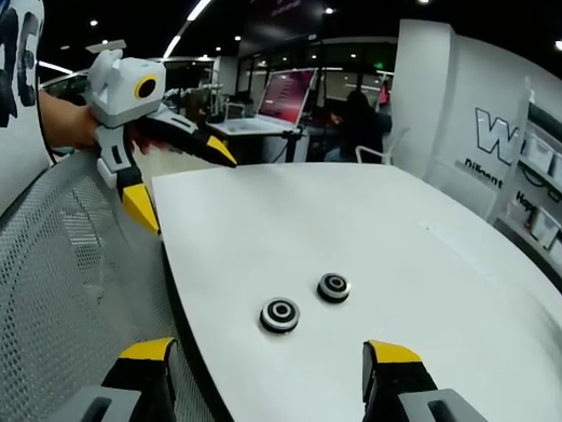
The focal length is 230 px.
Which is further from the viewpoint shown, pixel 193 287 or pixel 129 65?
pixel 193 287

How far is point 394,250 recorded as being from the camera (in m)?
0.405

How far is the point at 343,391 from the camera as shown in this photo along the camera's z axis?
0.167 m

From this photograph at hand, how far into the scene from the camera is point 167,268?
302 millimetres

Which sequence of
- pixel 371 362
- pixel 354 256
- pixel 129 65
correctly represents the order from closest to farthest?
pixel 371 362, pixel 129 65, pixel 354 256

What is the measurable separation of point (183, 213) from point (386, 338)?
1.297 feet

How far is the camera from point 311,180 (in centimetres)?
66.2

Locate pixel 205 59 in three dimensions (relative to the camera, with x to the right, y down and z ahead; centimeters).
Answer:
(-165.2, -350.1, 418.4)

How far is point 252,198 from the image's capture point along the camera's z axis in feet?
1.645

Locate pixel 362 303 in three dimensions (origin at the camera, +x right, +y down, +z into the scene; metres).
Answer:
(0.113, 0.124, 0.277)

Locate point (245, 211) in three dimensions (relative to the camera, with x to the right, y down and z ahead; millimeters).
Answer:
(-70, 0, 447)

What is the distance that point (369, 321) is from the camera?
252 millimetres

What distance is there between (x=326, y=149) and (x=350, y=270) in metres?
2.004

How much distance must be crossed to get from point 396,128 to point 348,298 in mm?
2432

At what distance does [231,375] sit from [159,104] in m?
0.296

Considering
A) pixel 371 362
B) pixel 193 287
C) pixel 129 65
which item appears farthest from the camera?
pixel 193 287

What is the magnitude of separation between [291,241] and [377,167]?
81.0 centimetres

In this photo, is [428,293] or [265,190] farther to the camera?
[265,190]

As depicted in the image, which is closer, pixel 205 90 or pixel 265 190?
pixel 265 190

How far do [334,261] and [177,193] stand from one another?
14.30 inches

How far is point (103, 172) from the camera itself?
6.72 inches

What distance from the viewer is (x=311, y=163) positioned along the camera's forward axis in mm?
834

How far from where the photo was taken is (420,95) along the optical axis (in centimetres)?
186.4
